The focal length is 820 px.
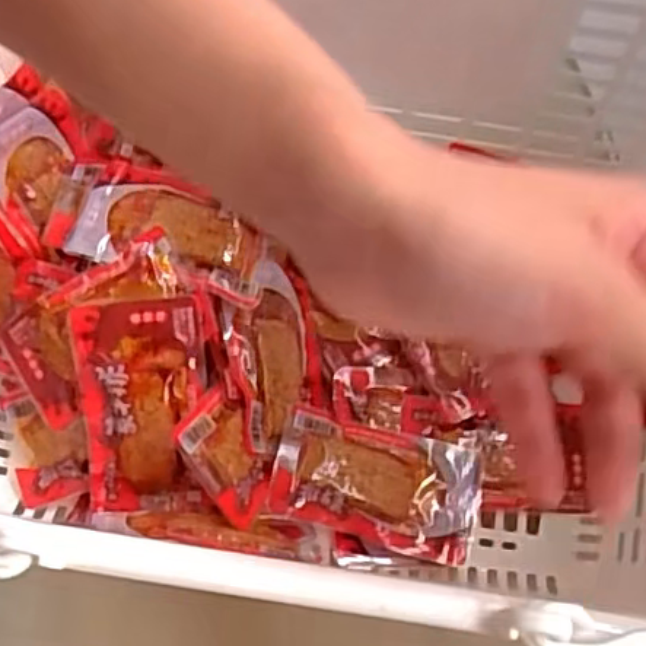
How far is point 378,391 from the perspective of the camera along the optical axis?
1.563 ft

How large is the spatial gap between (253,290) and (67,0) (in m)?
0.237

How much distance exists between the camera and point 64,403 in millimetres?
441

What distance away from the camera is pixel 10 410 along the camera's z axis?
461 mm

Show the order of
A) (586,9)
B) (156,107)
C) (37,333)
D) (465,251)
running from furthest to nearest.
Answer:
(37,333)
(586,9)
(156,107)
(465,251)

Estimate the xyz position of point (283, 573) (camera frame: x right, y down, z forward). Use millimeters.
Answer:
(-12, 76, 243)

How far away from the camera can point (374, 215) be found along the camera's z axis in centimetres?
20.1

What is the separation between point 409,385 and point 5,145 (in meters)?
0.261

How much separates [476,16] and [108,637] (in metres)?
0.378

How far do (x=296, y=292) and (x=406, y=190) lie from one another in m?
0.295

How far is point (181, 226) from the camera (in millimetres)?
453

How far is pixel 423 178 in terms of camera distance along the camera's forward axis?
0.197 meters

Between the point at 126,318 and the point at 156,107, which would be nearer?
the point at 156,107

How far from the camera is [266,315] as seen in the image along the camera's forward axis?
0.463 meters

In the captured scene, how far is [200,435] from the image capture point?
415 millimetres

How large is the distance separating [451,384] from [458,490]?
0.062 meters

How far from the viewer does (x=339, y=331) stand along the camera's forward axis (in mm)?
488

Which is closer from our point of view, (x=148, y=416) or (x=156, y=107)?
(x=156, y=107)

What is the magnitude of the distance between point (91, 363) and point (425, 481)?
19.4cm

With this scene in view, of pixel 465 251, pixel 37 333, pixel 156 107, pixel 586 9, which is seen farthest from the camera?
pixel 37 333

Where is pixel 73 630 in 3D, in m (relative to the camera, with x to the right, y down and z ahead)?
(-0.137, 0.170, 0.439)

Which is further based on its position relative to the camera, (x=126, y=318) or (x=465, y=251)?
(x=126, y=318)

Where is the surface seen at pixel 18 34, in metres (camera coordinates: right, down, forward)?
(-0.089, -0.084, 0.244)
